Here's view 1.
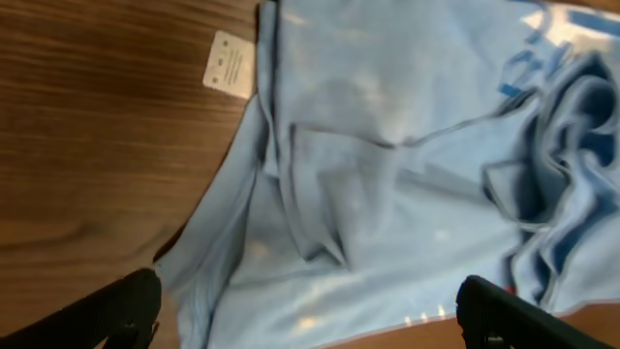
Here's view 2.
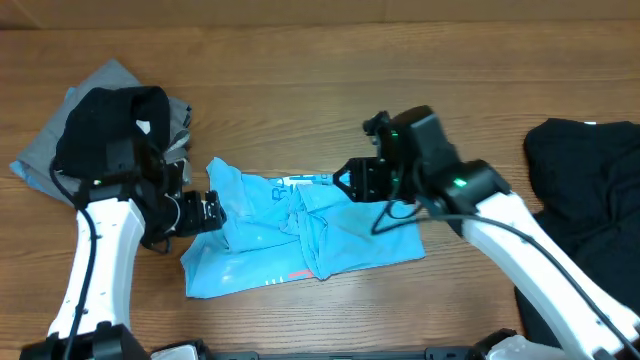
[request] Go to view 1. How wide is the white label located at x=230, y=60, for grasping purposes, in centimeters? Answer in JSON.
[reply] {"estimate_cm": 2.2}
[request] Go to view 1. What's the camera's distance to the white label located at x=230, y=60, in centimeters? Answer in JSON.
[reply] {"estimate_cm": 15.0}
